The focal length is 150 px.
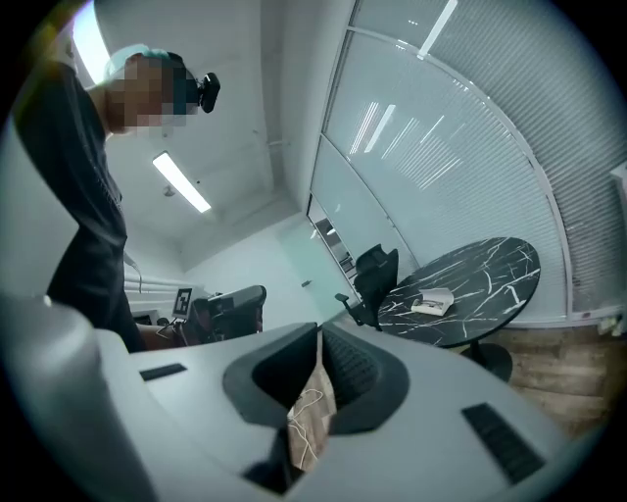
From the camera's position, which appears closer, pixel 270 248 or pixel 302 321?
pixel 302 321

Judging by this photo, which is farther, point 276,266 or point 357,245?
point 276,266

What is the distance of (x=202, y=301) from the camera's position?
21.8cm

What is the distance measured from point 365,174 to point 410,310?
116.1 cm

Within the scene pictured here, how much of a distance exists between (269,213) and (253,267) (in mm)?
1270

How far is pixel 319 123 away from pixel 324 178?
700 mm

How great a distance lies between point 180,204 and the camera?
209.4cm

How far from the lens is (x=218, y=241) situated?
286.0cm

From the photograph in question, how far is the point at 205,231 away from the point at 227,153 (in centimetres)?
181.7

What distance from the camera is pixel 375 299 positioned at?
4.040 ft

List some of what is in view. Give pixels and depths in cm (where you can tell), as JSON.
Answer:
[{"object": "case", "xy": [432, 303], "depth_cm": 47.3}, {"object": "table", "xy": [480, 279]}]

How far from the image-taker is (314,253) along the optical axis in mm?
3037

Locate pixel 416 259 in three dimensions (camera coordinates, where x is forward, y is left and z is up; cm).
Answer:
(114.6, -87.8, -8.9)

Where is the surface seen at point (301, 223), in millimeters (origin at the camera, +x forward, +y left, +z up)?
(3233, 332, 579)

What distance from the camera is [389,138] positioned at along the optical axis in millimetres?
832

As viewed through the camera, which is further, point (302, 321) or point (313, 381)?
point (302, 321)

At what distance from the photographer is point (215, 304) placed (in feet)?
0.738

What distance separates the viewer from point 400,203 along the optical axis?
1055mm
